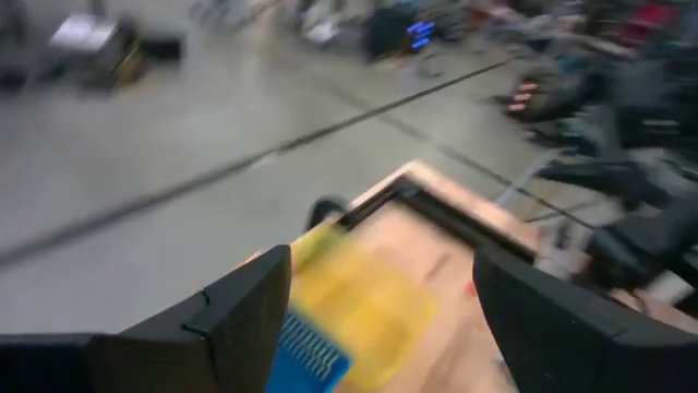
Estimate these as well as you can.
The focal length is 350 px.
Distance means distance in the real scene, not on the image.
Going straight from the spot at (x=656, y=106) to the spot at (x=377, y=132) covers 104.9in.
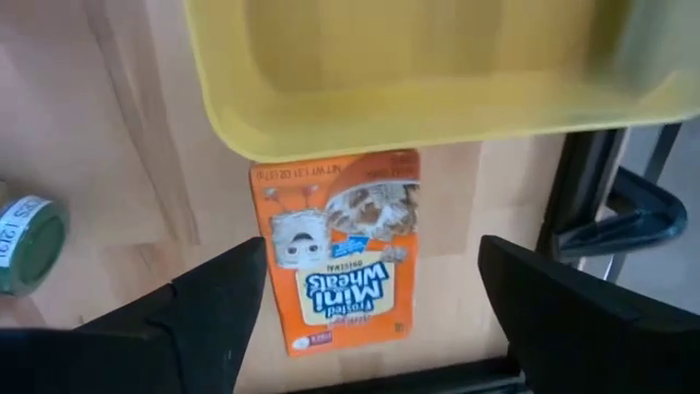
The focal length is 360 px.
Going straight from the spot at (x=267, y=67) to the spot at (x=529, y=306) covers 5.6in.
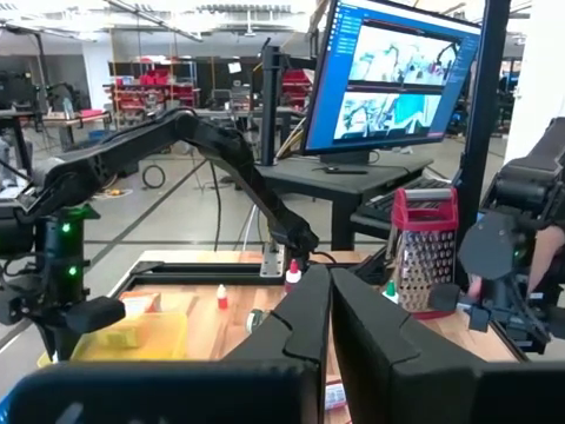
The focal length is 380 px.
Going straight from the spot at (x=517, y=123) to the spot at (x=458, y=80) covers 84.1in.
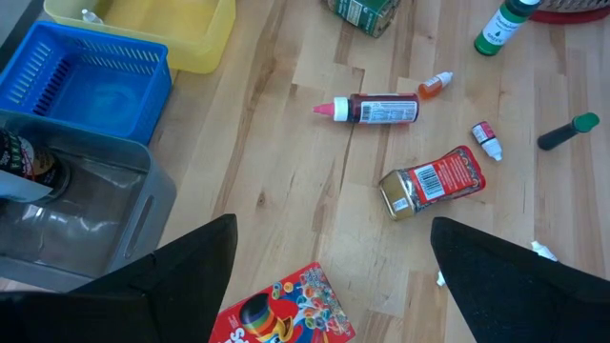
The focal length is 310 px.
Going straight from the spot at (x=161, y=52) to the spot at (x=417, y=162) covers 12.4in.
